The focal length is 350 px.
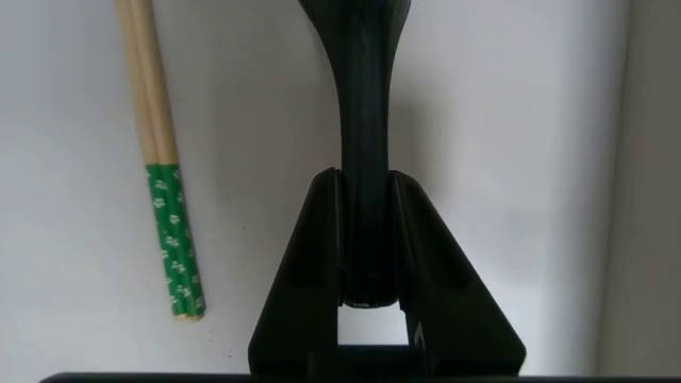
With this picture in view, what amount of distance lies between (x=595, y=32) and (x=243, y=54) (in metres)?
0.162

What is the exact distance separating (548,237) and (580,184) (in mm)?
30

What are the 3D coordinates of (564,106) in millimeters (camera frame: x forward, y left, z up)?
(164, -108, 40)

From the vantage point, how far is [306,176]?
0.566 ft

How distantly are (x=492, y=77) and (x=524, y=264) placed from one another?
0.315 ft

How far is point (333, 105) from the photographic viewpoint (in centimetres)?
16.7

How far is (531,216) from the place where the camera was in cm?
17.5

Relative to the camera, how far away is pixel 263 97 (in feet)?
0.546

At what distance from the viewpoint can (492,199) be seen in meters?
0.174

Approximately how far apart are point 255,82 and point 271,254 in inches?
3.36

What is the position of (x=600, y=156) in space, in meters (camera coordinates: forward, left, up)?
(0.165, -0.126, 0.017)

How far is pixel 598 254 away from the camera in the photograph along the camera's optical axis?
171 mm

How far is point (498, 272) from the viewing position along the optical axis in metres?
0.179

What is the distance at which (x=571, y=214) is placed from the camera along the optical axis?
0.174 meters
